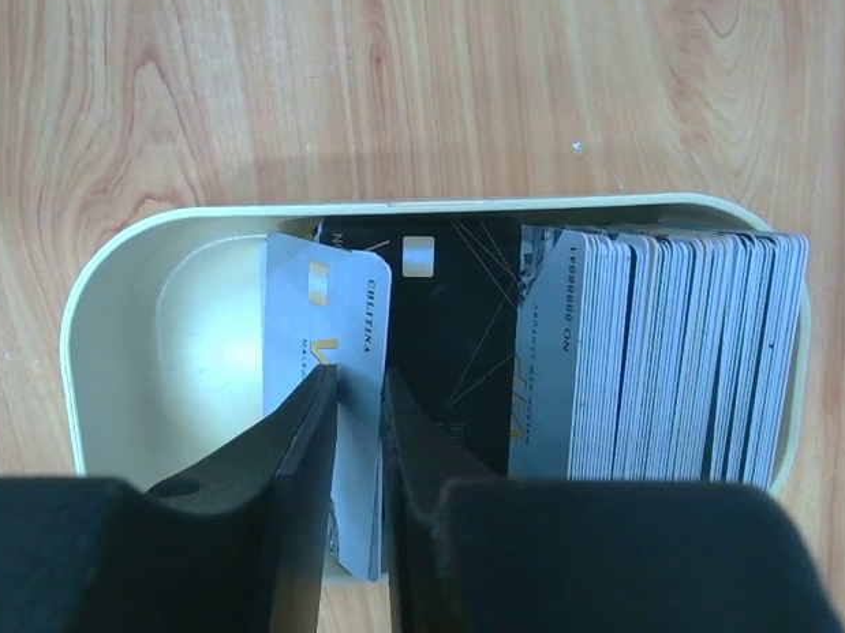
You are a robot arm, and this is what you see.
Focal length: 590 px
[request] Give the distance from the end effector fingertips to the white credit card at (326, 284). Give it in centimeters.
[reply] roughly 2.6 cm
